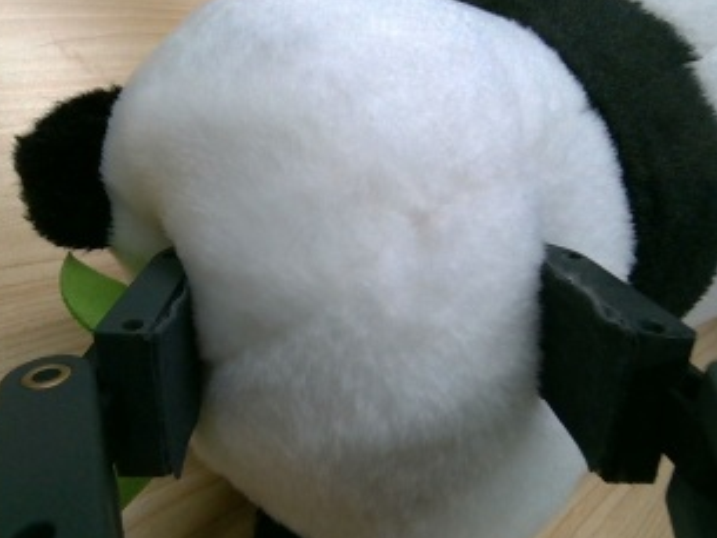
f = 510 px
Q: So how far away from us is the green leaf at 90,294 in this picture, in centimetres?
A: It's 11.4 cm away.
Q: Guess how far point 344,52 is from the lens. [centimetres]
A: Approximately 8.9 cm.
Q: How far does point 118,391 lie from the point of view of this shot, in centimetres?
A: Roughly 6.7 cm from the viewpoint.
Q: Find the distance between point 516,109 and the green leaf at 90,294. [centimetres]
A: About 10.0 cm apart.
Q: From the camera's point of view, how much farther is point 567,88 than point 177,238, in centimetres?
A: About 2.9 cm further away.
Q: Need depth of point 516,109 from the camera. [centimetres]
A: About 9.9 cm from the camera.
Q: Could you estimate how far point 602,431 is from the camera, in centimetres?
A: About 7.3 cm.
